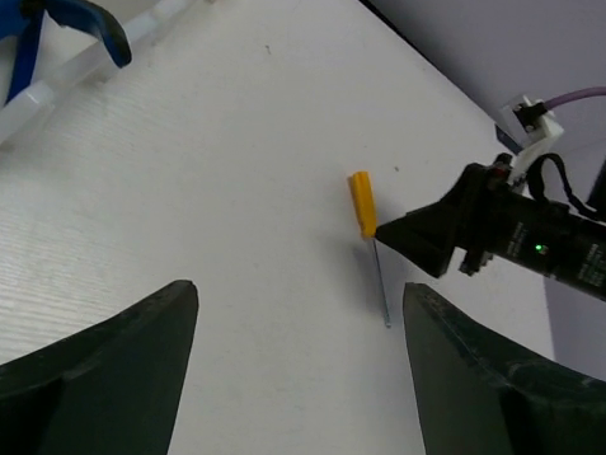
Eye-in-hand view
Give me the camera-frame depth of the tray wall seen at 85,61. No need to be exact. Measured from the camera, the tray wall seen at 85,61 is 27 centimeters away.
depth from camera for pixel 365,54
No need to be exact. The distance between the lens and pixel 365,54 is 62 centimeters.
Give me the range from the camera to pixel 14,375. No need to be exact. The depth of pixel 14,375 is 8 centimeters.
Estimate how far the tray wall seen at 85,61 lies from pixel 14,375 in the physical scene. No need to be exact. The distance separating pixel 14,375 and the tray wall seen at 85,61 is roughly 23 centimeters.
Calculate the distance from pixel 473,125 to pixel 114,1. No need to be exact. Straight-line distance, pixel 473,125 to pixel 114,1: 58 centimeters.
